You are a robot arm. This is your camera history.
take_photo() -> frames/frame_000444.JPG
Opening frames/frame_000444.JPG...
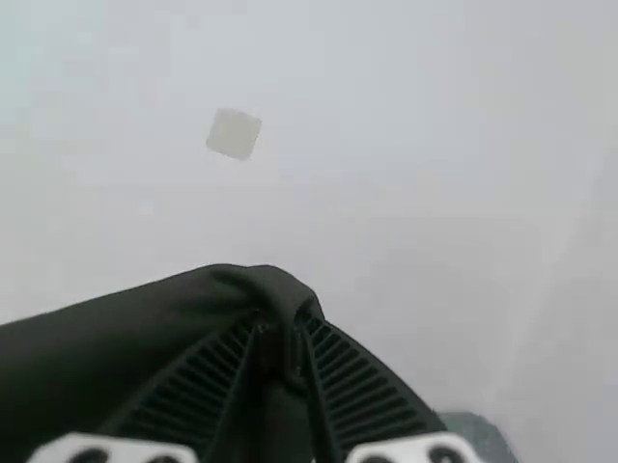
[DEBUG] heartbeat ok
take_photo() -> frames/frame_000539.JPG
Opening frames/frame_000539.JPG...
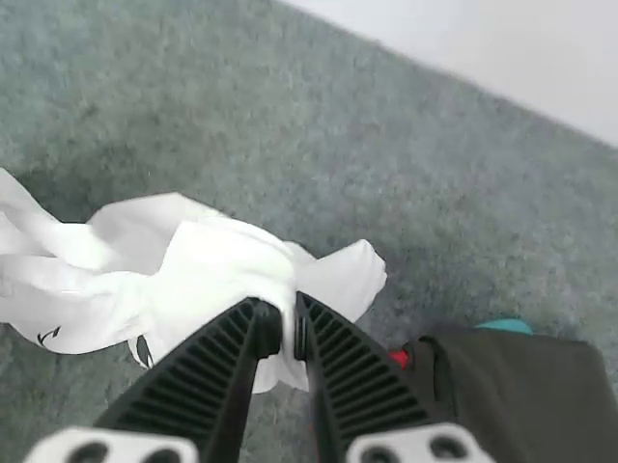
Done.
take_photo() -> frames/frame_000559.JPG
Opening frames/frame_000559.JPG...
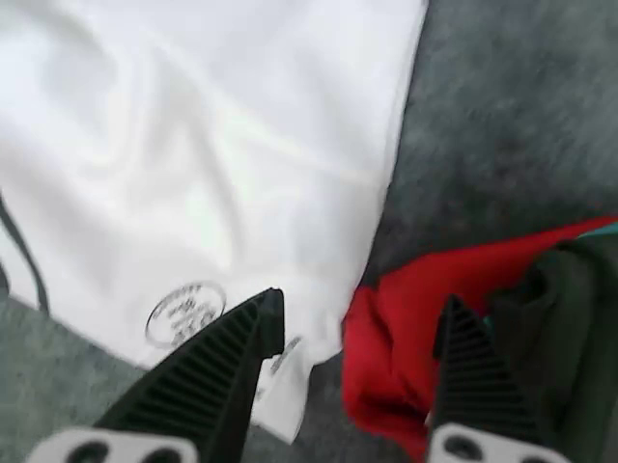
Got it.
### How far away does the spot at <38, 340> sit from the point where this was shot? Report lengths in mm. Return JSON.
{"estimate_mm": 194}

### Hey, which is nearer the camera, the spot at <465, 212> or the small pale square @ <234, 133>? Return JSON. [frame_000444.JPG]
{"estimate": "small pale square @ <234, 133>"}

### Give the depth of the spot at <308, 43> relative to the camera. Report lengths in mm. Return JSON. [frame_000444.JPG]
{"estimate_mm": 527}

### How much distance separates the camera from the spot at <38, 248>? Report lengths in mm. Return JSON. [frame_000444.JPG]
{"estimate_mm": 560}

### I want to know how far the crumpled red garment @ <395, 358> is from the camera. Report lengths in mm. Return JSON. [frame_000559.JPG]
{"estimate_mm": 175}

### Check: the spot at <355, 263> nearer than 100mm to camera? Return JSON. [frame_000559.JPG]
{"estimate": false}

